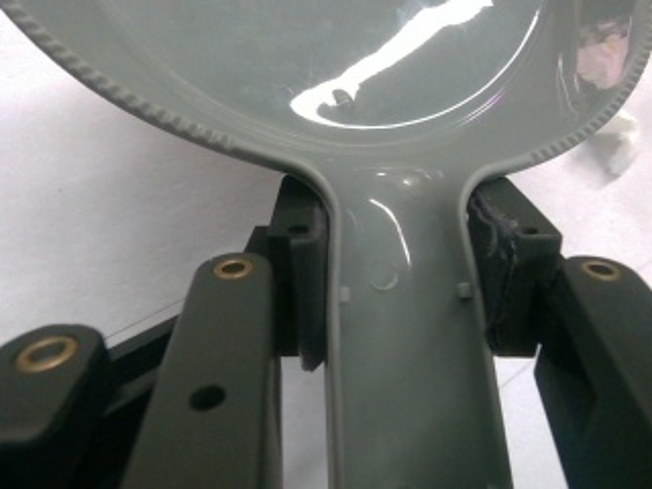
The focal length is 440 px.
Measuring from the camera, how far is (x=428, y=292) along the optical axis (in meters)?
0.089

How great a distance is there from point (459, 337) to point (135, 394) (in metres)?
0.057

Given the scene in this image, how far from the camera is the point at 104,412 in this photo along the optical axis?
0.209ft

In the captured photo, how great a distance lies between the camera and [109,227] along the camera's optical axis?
175 mm

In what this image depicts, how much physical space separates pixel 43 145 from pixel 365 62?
0.470ft

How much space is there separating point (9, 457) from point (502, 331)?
0.076 m

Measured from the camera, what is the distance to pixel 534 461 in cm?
15.3

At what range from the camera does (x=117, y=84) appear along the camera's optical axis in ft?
0.288

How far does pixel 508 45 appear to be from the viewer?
118mm

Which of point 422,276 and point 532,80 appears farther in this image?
point 532,80

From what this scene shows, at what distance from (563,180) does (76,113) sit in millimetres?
225

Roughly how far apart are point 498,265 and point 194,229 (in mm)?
128

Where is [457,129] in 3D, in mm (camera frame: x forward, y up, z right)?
(110, 29, 34)

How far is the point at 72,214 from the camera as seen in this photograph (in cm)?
17.6

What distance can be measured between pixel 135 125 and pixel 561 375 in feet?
0.617

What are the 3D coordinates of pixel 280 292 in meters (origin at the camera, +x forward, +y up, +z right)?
(0.084, -0.009, -0.008)

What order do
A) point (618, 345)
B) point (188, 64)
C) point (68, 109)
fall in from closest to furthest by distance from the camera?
1. point (618, 345)
2. point (188, 64)
3. point (68, 109)

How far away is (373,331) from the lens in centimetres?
8.6

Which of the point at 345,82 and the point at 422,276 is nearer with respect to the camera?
the point at 422,276

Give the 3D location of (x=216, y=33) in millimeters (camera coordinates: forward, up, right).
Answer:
(109, 51, -26)

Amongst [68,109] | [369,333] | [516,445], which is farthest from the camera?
[68,109]

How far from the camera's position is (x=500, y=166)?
0.099 metres
